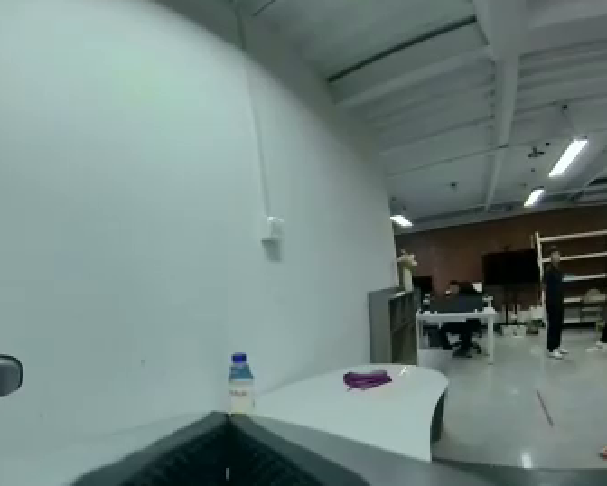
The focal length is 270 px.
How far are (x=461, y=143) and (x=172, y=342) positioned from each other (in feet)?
12.161

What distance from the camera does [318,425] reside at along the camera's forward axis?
0.639m

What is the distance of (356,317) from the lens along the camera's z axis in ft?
5.403

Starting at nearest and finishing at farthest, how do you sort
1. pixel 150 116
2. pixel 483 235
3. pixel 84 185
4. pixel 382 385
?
pixel 84 185 < pixel 150 116 < pixel 382 385 < pixel 483 235

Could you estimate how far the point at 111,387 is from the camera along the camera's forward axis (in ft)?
1.453

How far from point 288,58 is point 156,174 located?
1304mm

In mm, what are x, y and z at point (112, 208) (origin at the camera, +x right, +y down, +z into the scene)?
(-436, -93, 534)

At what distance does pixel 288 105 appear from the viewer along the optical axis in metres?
1.374

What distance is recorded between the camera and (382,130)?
9.314 feet

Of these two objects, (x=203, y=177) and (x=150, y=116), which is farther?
(x=203, y=177)

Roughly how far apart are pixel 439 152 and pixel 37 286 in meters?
3.963

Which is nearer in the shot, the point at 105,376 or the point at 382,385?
the point at 105,376

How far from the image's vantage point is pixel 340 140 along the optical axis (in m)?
1.918

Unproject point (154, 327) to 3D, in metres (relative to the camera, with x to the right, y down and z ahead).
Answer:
(-0.357, 0.205, 0.572)

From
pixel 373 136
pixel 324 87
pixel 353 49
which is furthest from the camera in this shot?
pixel 373 136

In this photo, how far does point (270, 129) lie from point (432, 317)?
13.604 ft

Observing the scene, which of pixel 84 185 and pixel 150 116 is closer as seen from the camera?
pixel 84 185

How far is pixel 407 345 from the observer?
7.020ft

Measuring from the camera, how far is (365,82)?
1887 millimetres

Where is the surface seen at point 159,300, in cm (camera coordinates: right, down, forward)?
(-35.2, 14.1, 59.9)

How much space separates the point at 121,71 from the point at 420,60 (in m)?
1.822

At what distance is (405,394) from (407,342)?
1.446 meters

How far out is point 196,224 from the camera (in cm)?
74.3
